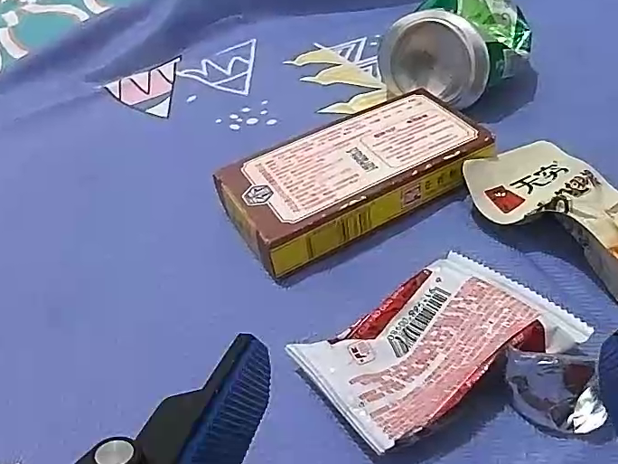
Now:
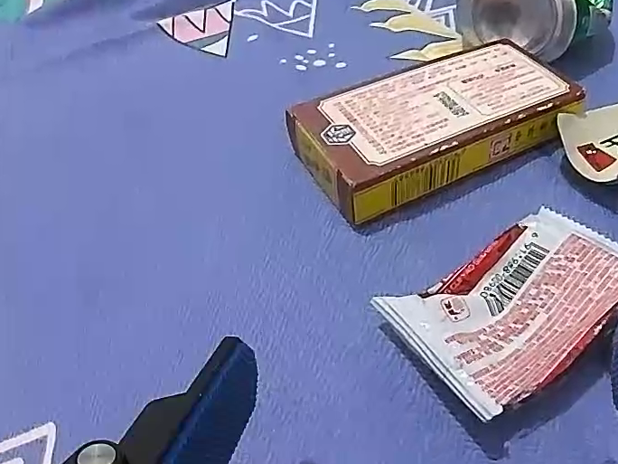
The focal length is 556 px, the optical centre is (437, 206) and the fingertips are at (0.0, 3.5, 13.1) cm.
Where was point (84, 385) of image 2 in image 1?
[47, 427]
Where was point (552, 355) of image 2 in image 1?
[444, 392]
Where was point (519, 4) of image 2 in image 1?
[434, 54]
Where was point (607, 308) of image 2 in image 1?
[496, 348]
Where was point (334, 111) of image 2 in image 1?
[255, 172]
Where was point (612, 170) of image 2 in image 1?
[519, 211]
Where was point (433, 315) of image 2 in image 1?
[340, 359]
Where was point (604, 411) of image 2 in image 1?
[508, 442]
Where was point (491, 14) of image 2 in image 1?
[411, 63]
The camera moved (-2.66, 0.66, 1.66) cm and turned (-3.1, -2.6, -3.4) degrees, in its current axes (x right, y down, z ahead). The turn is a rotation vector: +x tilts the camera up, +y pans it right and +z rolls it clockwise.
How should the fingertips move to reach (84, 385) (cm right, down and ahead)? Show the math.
Match in image 1: (47, 427)
Lens distortion: too large to triangulate
Estimated depth ≈ 15.8 cm
Right of the camera ≈ -12.3 cm
Down from the camera ≈ 6.3 cm
From the fingertips = (right, down, depth) - fingertips = (-12.3, 6.3, 15.8) - (0.0, 3.5, 13.1) = (-12.3, 2.8, 2.7) cm
Between the fingers? no
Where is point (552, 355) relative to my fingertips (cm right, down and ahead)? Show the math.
Match in image 1: (444, 392)
Lens distortion: small
Without the rotation = (444, 392) rotated by (3.1, 2.6, 3.4) degrees = (459, 360)
Shift in x = 459 - 552 = -93 px
Pixels from centre = 459 - 437 = 22 px
Depth = (focal length · move right - pixels from centre · move ahead) / shift = (556 · (-2.66) - 22 · 1.66) / (-93) = (-1478.96 - 36.52) / (-93) = -1515.48 / (-93) = 16.3 cm
Right of the camera ≈ 3.5 cm
Down from the camera ≈ 4.5 cm
From the fingertips = (right, down, depth) - fingertips = (3.5, 4.5, 16.3) - (0.0, 3.5, 13.1) = (3.5, 1.0, 3.2) cm
Between the fingers? no
